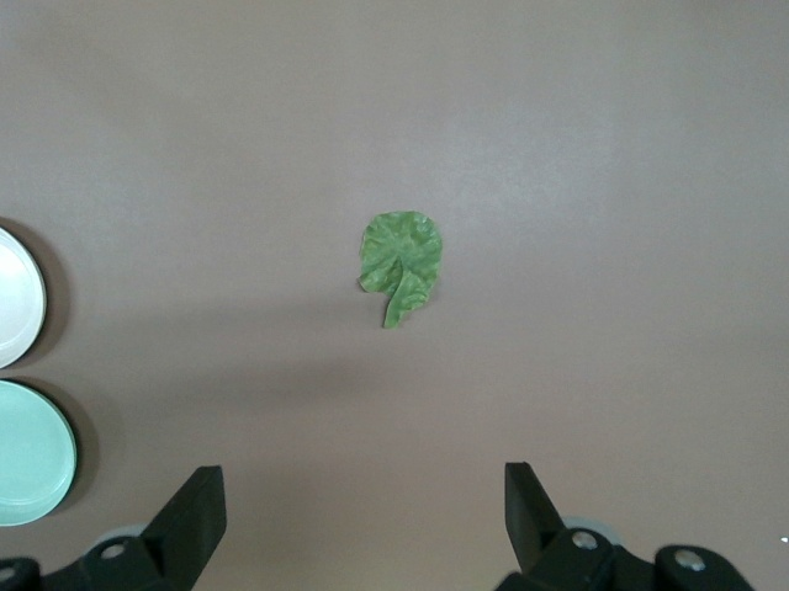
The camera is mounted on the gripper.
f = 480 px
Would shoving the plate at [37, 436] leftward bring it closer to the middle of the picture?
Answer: no
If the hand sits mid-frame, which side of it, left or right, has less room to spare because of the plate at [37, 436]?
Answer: left
